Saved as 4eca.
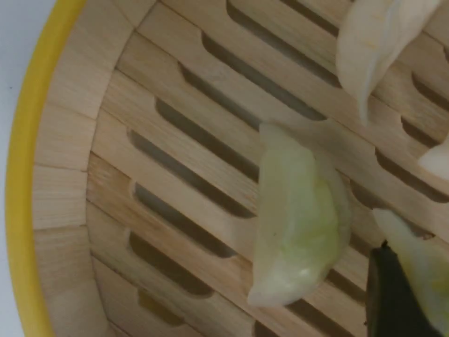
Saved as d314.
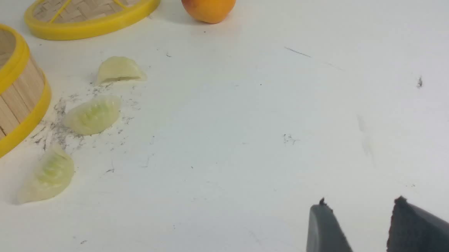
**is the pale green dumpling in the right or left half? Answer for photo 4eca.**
Right

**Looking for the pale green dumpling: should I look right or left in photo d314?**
Left

